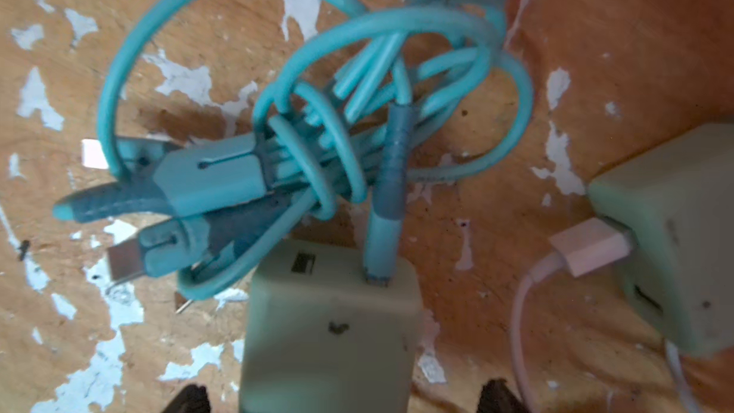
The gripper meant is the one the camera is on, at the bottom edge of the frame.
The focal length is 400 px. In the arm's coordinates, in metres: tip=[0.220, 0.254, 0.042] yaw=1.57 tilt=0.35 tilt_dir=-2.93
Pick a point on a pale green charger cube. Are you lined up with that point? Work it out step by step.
Pale green charger cube: pixel (329, 348)
Spot straight below the gripper: (339, 401)
Offset right in the picture ≈ -0.002 m
Offset up in the picture ≈ 0.014 m
Picture right, in the arm's axes = (cos(yaw), sin(yaw)) = (cos(1.57), sin(1.57)) = (0.001, 1.000)
Picture up, in the arm's axes = (-sin(yaw), cos(yaw)) = (-1.000, 0.001)
Move = offset right * picture right + offset up * picture up = -0.002 * (0.001, 1.000) + 0.014 * (-1.000, 0.001) = (-0.014, -0.002) m
New position = tip + move = (0.220, 0.254) + (-0.014, -0.002) = (0.206, 0.252) m
Distance to move = sqrt((-0.014)^2 + (-0.002)^2) = 0.014 m
Lined up (within 0.02 m)? 0.014 < 0.02, so yes
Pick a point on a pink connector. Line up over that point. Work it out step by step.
Pink connector: pixel (590, 248)
Spot straight below the gripper: (339, 401)
Offset right in the picture ≈ 0.060 m
Offset up in the picture ≈ 0.033 m
Picture right, in the arm's axes = (cos(yaw), sin(yaw)) = (cos(1.57), sin(1.57)) = (0.001, 1.000)
Picture up, in the arm's axes = (-sin(yaw), cos(yaw)) = (-1.000, 0.001)
Move = offset right * picture right + offset up * picture up = 0.060 * (0.001, 1.000) + 0.033 * (-1.000, 0.001) = (-0.033, 0.060) m
New position = tip + move = (0.220, 0.254) + (-0.033, 0.060) = (0.187, 0.314) m
Distance to move = sqrt((-0.033)^2 + 0.060^2) = 0.068 m
Lined up to begin with (within 0.02 m)? 0.068 >= 0.02, so no
